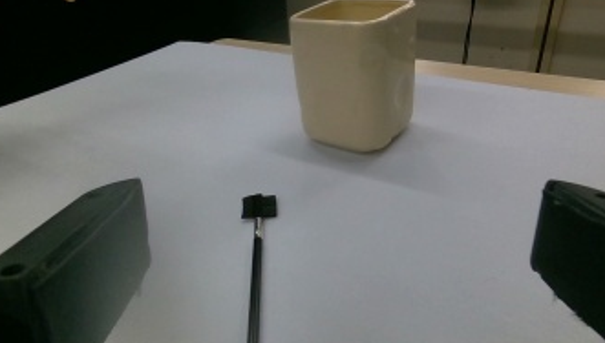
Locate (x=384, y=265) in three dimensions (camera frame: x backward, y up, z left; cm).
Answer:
(-23.3, -5.5, -4.8)

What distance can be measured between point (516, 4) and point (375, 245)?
4.570ft

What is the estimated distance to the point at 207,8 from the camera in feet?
3.822

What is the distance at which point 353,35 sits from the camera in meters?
0.276

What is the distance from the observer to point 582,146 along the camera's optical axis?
1.016 feet

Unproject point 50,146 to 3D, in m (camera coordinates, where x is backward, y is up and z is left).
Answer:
(-0.418, 0.026, 0.267)

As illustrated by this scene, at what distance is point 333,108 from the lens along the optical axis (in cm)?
32.0

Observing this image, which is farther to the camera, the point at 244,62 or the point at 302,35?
the point at 244,62

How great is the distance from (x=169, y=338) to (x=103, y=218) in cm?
16.2

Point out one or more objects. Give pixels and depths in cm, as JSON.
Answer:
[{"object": "black flat-headed brush", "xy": [258, 283], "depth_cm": 22.9}, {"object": "cream square cup", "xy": [355, 70], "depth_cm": 29.0}]

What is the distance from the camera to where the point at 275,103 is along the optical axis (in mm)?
450

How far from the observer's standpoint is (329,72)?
303 millimetres

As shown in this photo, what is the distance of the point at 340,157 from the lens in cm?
33.7

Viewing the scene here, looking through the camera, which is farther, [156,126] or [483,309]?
[156,126]

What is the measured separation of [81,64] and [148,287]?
860mm

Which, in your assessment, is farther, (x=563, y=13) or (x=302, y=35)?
(x=563, y=13)

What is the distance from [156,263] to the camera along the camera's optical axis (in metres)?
0.256

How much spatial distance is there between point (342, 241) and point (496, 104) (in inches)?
9.37
